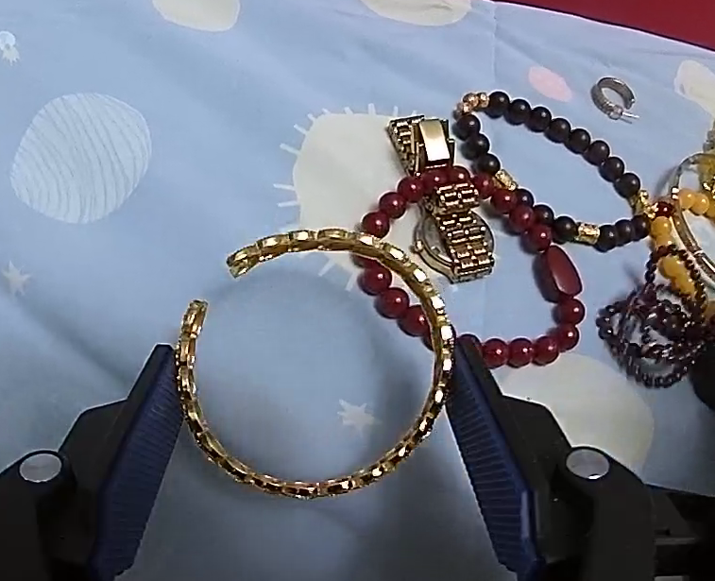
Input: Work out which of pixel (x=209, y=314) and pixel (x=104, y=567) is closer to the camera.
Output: Pixel (x=104, y=567), by the look of it.
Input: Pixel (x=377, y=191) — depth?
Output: It's roughly 0.168 meters from the lens.
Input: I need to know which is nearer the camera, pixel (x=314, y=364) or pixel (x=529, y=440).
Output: That's pixel (x=529, y=440).
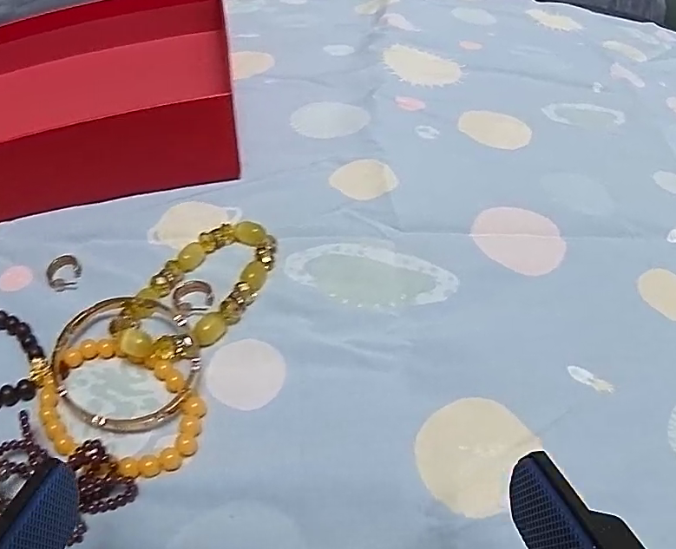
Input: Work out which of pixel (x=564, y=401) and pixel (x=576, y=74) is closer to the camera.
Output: Pixel (x=564, y=401), by the look of it.
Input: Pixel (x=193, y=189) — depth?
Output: It's roughly 0.269 meters from the lens.
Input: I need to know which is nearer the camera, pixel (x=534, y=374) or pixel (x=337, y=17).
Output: That's pixel (x=534, y=374).
